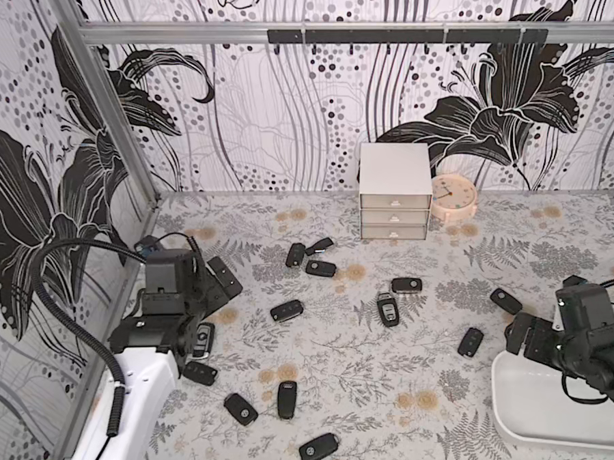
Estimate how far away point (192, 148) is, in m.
1.171
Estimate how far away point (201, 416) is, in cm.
89.1
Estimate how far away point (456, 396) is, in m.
0.908
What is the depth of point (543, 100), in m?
1.084
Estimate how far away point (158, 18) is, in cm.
92.6
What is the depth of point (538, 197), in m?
1.241
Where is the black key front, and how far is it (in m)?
(315, 450), 0.835 m
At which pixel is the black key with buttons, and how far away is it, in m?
(294, 308), 1.019 m
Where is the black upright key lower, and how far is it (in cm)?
(287, 390), 90.3 cm
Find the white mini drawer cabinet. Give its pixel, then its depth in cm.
(395, 177), 106.9 cm
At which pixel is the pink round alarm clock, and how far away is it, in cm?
(452, 194), 119.5 cm
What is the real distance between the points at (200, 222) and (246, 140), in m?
0.222
